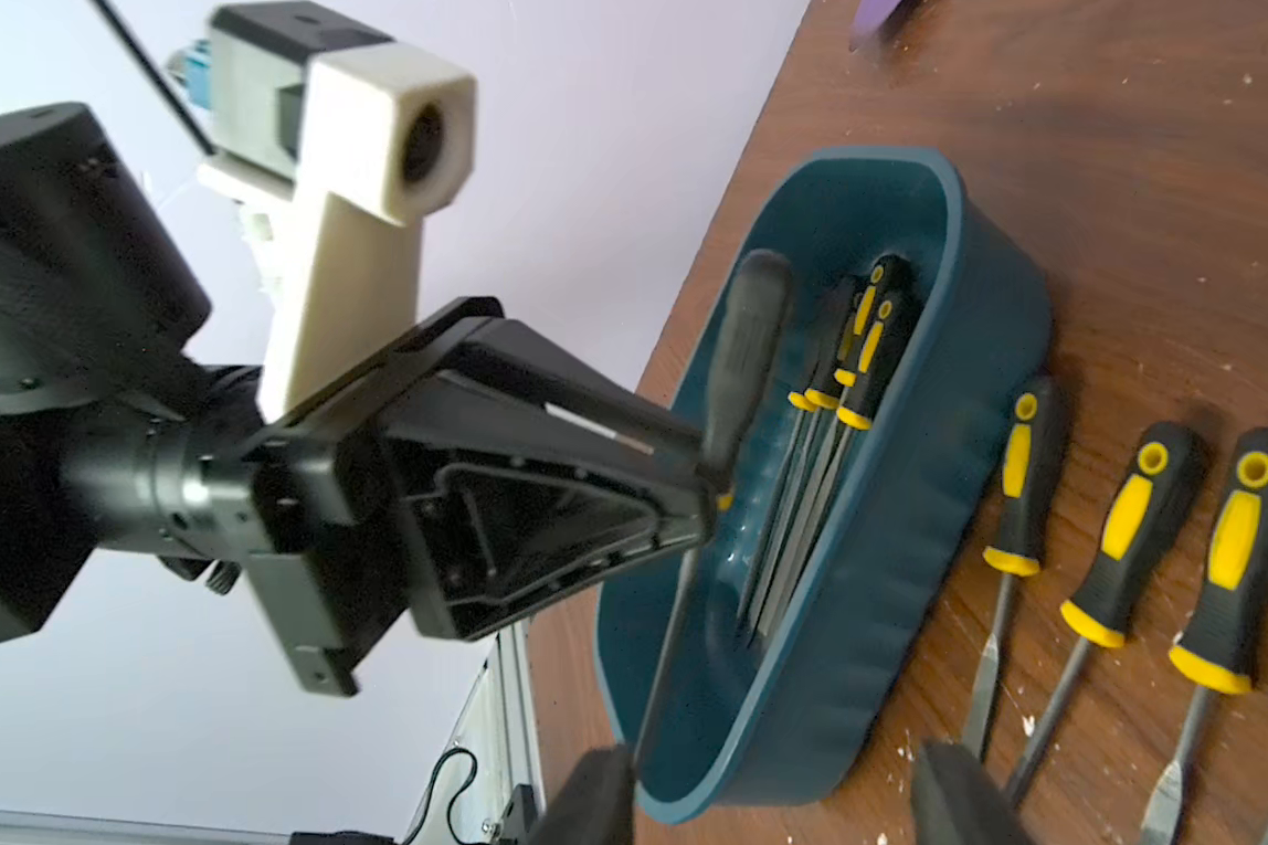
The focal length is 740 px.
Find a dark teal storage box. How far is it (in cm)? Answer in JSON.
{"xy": [908, 619], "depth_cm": 26.8}
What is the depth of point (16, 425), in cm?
19.5
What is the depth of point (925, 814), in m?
0.090
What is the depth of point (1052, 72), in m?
0.325
